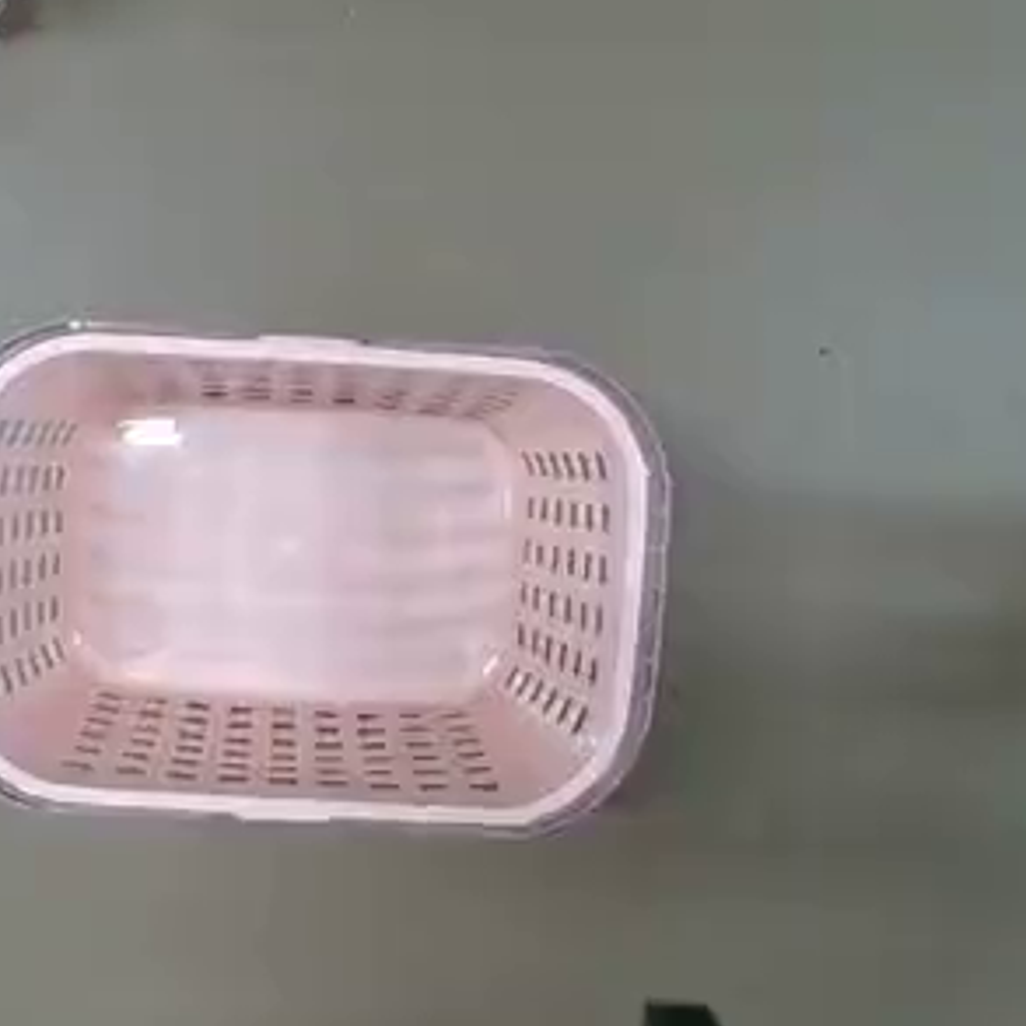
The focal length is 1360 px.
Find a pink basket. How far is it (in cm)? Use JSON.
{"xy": [285, 579], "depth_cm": 72.2}
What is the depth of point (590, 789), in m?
0.560
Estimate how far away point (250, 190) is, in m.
0.708
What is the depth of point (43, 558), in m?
0.671
